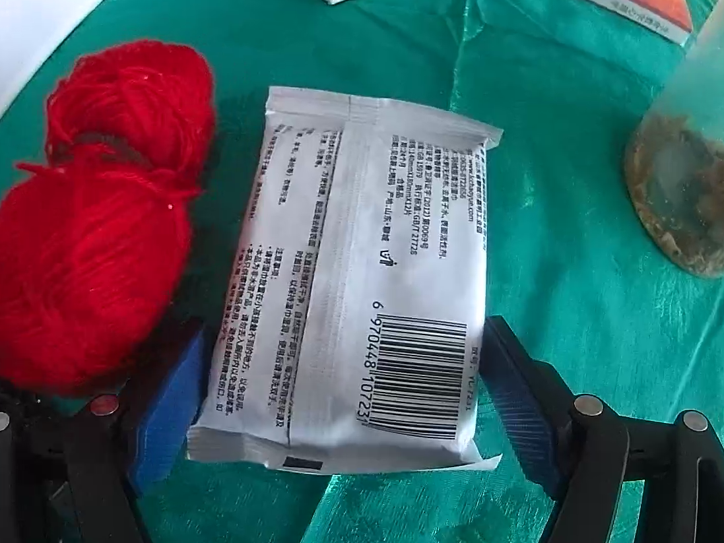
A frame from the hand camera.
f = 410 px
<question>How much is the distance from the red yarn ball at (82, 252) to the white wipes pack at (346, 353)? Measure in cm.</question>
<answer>6.5 cm</answer>
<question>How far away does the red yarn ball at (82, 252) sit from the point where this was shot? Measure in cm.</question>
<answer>7.5 cm</answer>
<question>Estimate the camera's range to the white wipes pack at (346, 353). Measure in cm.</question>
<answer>9.4 cm</answer>
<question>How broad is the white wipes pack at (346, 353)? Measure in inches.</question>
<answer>2.7 in</answer>
